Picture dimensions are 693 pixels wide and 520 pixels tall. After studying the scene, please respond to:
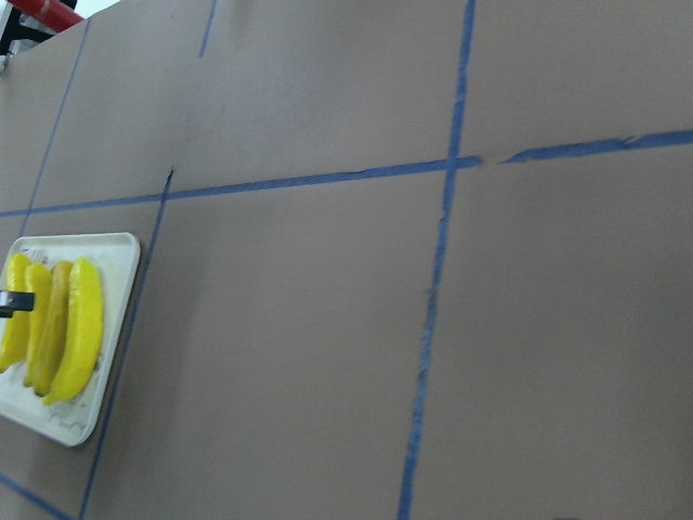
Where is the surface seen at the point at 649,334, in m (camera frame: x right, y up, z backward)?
(0.185, -0.047, -0.308)

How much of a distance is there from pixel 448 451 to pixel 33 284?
63.1 centimetres

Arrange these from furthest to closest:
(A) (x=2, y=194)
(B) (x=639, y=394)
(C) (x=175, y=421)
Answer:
(A) (x=2, y=194)
(C) (x=175, y=421)
(B) (x=639, y=394)

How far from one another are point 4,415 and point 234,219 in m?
0.476

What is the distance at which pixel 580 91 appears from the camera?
0.374 meters

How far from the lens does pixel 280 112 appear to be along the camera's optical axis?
1.852 ft

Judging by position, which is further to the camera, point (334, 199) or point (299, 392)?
point (334, 199)

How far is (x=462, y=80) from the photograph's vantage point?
17.19 inches

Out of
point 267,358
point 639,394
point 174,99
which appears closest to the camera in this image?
point 639,394

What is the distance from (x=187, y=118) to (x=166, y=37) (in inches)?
7.64

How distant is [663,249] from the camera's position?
31.6cm

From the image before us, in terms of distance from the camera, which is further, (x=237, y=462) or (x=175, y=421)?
(x=175, y=421)

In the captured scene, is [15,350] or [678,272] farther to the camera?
[15,350]

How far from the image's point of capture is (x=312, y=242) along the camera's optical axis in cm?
48.5

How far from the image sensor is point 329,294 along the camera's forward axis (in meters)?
0.456

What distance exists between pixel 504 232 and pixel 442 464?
175mm

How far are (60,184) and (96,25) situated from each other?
331 millimetres

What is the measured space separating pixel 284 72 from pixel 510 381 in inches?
16.76

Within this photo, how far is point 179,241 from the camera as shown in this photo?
608mm

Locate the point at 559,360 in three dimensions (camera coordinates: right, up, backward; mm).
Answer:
(140, -68, -333)

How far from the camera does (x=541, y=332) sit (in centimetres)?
34.3

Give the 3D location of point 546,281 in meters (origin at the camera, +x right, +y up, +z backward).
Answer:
(0.139, -0.016, -0.351)

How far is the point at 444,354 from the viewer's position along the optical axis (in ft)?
1.241
